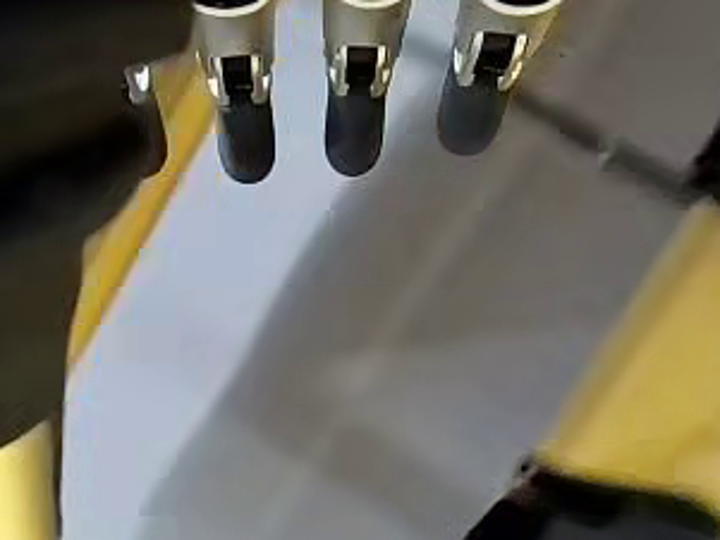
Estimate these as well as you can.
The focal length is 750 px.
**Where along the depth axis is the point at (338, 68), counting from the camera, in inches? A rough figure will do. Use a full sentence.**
Relative to the camera, the point at (338, 68) sits at a depth of 7 inches.

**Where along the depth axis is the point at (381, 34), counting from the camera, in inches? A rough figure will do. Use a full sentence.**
Relative to the camera, the point at (381, 34) sits at a depth of 6 inches.

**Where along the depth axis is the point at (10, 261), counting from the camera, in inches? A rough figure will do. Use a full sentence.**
Relative to the camera, the point at (10, 261) sits at a depth of 2 inches.

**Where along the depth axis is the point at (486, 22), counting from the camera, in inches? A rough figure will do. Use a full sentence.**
Relative to the camera, the point at (486, 22) sits at a depth of 6 inches.

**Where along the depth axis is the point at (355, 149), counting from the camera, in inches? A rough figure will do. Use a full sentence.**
Relative to the camera, the point at (355, 149) sits at a depth of 8 inches.

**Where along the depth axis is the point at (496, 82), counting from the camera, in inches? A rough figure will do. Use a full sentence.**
Relative to the camera, the point at (496, 82) sits at a depth of 6 inches.

